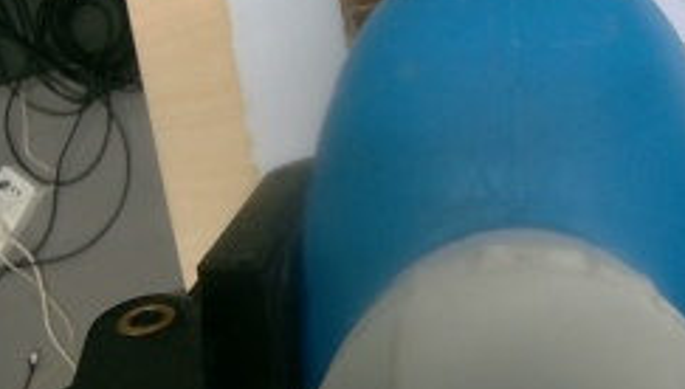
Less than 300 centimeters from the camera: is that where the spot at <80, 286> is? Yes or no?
yes
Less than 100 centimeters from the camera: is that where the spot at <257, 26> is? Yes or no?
yes
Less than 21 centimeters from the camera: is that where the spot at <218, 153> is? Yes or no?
no
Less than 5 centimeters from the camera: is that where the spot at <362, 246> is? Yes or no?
no
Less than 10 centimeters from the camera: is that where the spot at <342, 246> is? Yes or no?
yes
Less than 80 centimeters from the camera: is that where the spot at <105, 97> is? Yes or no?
no
